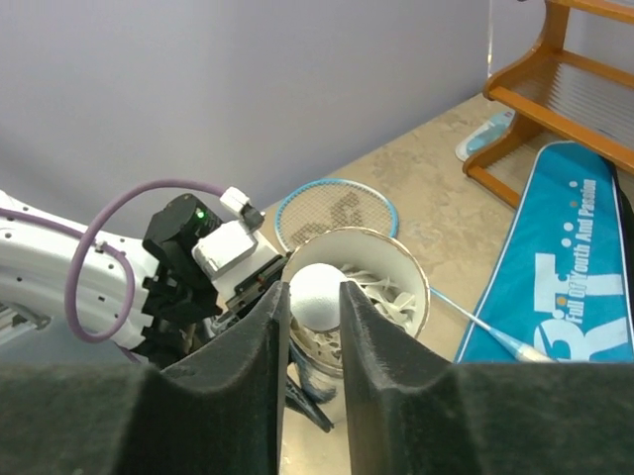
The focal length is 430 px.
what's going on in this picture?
a dark gripper is at the open end of a round container with a white rounded tip and feathery bits in it, while a robot arm with a purple cable is at the left and badminton gear lies behind.
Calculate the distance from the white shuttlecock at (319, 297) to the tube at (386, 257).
approx. 0.051 meters
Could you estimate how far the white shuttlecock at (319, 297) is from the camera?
approx. 0.168 meters
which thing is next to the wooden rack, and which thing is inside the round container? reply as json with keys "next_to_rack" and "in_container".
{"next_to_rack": "blue bag with white lettering", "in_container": "shuttlecock"}
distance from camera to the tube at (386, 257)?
approx. 0.205 meters
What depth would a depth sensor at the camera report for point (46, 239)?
approx. 0.408 meters
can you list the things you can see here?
there's a shuttlecock in a round container, a badminton racket, a blue bag with white print, a wooden rack, a white and black robot arm with a purple cable, and a dark gripper.
